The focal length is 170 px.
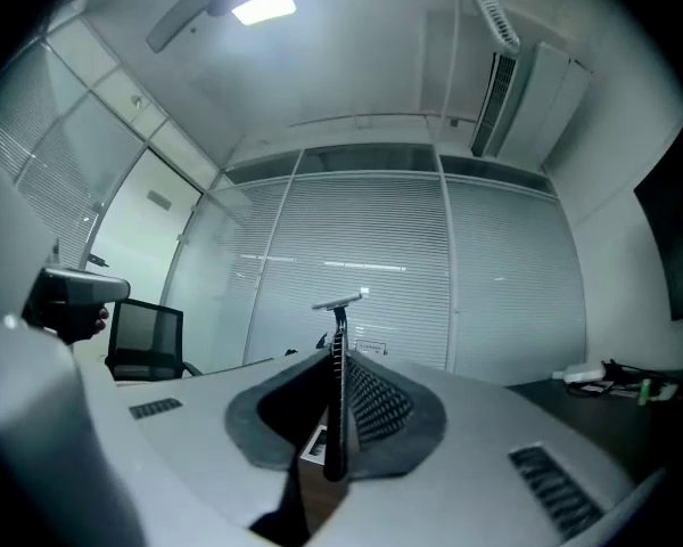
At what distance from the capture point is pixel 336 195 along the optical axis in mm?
1301

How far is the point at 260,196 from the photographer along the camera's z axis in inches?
58.77

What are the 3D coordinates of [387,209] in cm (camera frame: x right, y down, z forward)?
(33.8, -46.6, 118.1)

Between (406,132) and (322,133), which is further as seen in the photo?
(322,133)

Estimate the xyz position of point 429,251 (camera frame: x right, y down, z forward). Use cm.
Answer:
(57.2, -14.0, 104.1)

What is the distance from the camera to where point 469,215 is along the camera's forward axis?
3.416ft

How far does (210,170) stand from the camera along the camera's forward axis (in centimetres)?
174.9

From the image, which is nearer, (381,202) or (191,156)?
(381,202)

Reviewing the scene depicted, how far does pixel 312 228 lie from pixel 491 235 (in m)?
1.304

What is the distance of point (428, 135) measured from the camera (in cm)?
133.1

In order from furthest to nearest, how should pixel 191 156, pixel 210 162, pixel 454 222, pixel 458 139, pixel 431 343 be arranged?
pixel 210 162 → pixel 191 156 → pixel 458 139 → pixel 454 222 → pixel 431 343

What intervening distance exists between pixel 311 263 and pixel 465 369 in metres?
1.170

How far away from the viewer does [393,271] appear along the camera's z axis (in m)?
1.051

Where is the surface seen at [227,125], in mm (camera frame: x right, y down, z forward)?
(-1675, -2150, 1722)

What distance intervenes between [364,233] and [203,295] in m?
1.504

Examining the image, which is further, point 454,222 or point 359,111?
point 359,111

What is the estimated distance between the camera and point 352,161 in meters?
1.409

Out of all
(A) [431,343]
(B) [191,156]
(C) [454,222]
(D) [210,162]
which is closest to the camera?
(A) [431,343]

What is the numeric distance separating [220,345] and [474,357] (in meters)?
1.746

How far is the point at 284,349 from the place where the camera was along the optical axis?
1.034 m

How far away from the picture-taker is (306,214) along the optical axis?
130.2cm

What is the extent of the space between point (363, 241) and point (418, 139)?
1.248 meters

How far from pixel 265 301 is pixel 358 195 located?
41.58 inches
